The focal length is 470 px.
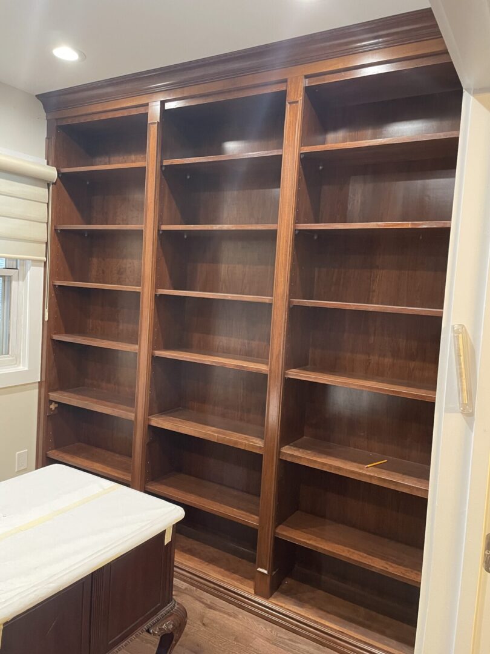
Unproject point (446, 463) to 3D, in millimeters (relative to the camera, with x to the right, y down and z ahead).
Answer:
(378, 256, 893)

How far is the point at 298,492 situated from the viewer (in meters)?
2.49

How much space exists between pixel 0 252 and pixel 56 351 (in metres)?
0.72

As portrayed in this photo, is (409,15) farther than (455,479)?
Yes

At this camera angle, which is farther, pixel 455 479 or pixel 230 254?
pixel 230 254

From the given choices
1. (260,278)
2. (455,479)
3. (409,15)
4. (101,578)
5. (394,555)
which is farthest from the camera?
(260,278)

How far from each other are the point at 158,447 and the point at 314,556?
1.04 m

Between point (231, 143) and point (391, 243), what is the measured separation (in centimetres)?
108

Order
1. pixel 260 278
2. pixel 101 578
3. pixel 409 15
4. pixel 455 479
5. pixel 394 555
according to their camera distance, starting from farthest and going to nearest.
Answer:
pixel 260 278 > pixel 394 555 > pixel 409 15 > pixel 101 578 > pixel 455 479

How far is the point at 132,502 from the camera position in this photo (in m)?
1.77

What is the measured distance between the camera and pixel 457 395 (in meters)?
0.89

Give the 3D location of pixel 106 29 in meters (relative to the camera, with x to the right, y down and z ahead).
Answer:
(-0.60, -1.29, 2.07)

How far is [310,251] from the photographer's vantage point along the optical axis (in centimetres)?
234

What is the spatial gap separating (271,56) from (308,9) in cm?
36

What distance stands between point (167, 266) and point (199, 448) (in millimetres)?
1091

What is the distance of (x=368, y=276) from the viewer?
2.30m

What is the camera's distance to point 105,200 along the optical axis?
316 centimetres

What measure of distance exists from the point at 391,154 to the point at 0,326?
250cm

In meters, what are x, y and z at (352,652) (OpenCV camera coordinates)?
(0.46, 1.40, 2.04)

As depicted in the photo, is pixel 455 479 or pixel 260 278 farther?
pixel 260 278

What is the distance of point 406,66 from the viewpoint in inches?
75.1

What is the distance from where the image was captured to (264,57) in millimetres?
2166

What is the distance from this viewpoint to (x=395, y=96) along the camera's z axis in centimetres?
217
